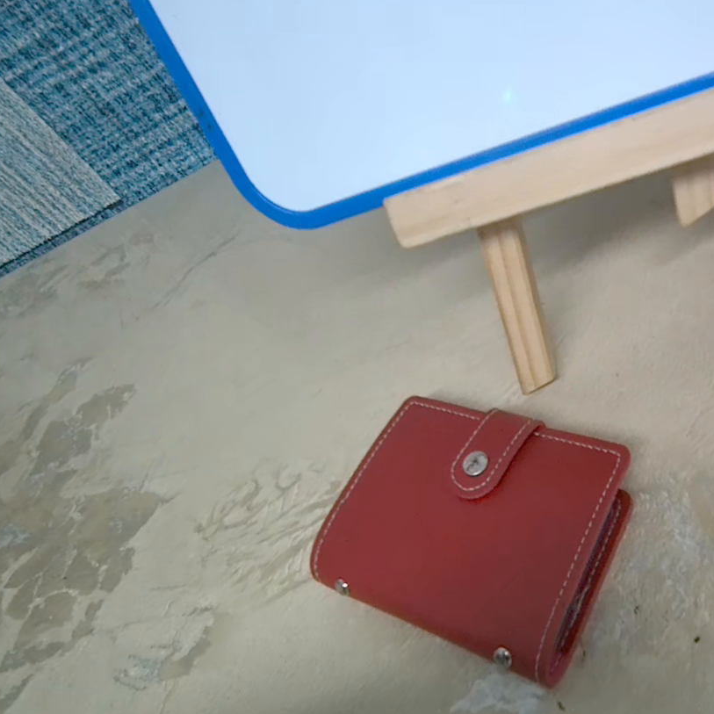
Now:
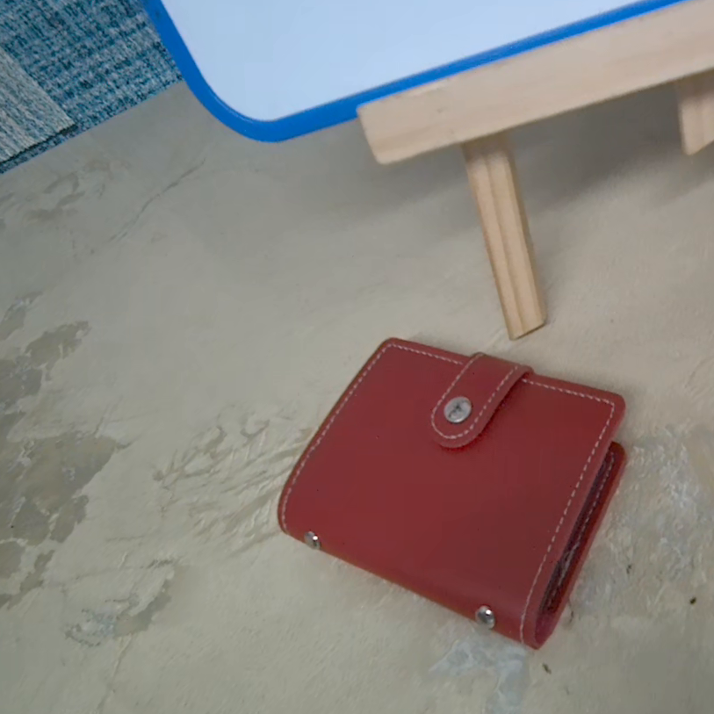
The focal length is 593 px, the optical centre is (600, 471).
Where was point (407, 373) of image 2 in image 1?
[428, 429]
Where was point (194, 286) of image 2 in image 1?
[231, 349]
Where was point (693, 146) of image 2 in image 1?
[686, 218]
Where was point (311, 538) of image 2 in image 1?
[341, 585]
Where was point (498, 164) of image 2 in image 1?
[509, 240]
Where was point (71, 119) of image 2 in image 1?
[118, 195]
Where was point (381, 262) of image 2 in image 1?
[403, 323]
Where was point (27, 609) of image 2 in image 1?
[78, 656]
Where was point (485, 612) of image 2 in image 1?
[502, 653]
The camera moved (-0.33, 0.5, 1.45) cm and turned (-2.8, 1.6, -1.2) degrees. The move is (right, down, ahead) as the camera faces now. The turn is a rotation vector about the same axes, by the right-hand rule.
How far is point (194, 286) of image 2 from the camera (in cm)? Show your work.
Match in image 1: (231, 349)
Lens distortion: small, but non-square pixels can throw off triangulation
Depth ≈ 30.2 cm
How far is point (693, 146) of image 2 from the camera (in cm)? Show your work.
Match in image 1: (686, 218)
Lens distortion: small, but non-square pixels can throw off triangulation
Depth ≈ 19.0 cm
